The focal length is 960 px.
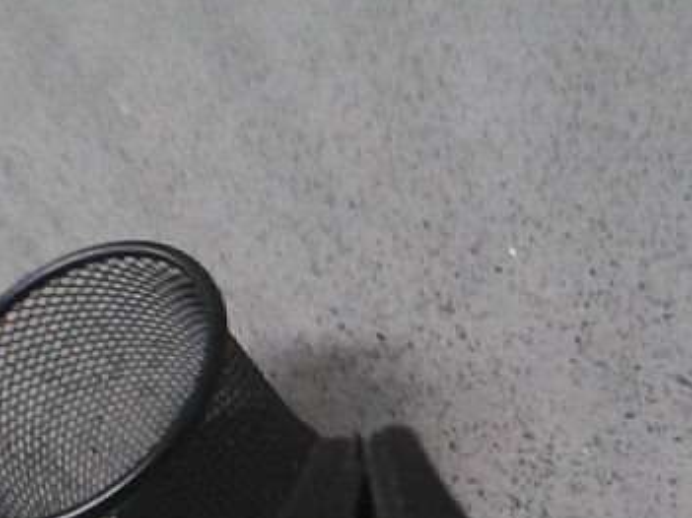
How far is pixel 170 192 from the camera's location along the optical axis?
1.456 ft

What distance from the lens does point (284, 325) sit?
0.367 m

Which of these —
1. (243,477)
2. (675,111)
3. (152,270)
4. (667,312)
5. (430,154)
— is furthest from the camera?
(430,154)

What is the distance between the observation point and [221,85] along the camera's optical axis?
485mm

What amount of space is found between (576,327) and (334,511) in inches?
9.50

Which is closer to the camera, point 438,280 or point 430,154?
point 438,280

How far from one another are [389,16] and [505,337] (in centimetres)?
20.8

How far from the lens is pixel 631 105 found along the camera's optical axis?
37.6cm

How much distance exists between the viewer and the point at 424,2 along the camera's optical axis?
0.471 meters

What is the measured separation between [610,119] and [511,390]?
0.412ft

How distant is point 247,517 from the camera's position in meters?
0.263

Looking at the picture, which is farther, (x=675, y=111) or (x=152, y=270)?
(x=675, y=111)

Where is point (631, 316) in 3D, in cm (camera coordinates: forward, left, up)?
(31.6, -9.4, -1.9)

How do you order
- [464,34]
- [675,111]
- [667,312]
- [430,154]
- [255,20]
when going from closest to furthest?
[667,312] → [675,111] → [430,154] → [464,34] → [255,20]

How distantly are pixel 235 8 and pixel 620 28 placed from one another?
218mm

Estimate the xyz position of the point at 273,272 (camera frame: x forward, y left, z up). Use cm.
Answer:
(38.7, 2.9, -0.6)

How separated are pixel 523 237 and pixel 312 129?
0.416 ft

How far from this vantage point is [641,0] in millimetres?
414

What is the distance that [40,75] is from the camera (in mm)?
554

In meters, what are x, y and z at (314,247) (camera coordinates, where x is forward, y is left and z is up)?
(0.389, 0.013, 0.005)

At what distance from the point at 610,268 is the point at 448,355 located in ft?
0.207

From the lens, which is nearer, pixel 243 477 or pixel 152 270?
pixel 243 477

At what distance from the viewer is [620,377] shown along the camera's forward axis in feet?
0.995
